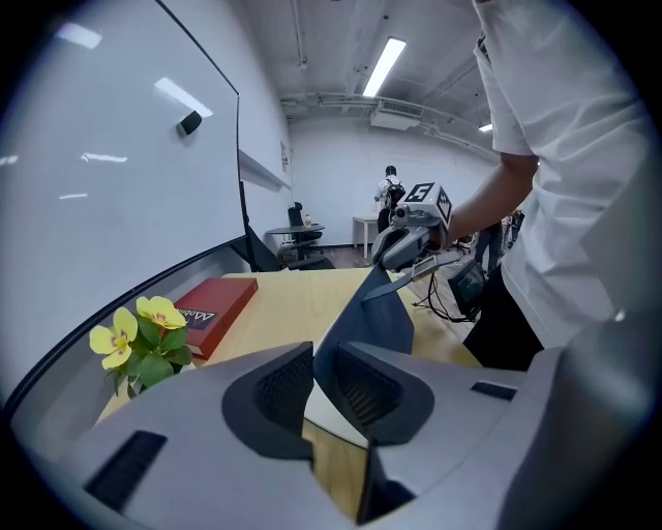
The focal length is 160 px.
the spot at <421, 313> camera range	31.3 cm
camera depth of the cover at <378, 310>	16.5 cm
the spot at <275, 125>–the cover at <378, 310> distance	294.1 cm
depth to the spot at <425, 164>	315.3 cm
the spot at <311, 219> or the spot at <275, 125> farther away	the spot at <311, 219>
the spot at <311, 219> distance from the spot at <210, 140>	310.7 cm
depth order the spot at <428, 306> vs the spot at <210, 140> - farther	the spot at <210, 140>
